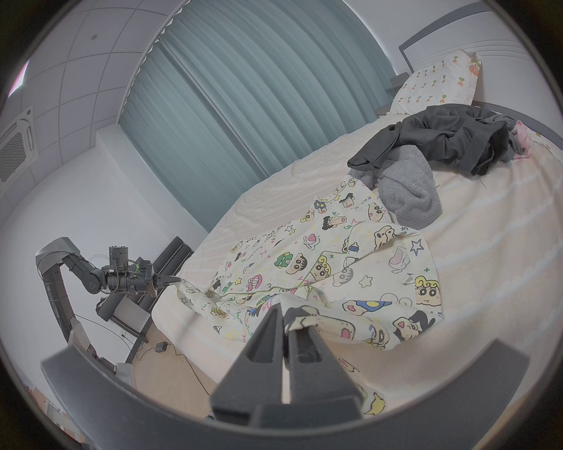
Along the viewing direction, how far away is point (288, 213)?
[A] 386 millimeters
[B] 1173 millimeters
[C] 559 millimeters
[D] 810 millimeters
C
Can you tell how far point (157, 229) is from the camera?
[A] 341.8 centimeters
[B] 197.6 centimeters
B
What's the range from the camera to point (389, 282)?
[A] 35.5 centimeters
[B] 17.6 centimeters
B
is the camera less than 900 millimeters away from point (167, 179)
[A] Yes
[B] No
B
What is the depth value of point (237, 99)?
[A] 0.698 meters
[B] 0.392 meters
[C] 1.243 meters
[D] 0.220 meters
C
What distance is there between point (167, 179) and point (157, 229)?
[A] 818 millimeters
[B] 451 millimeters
A
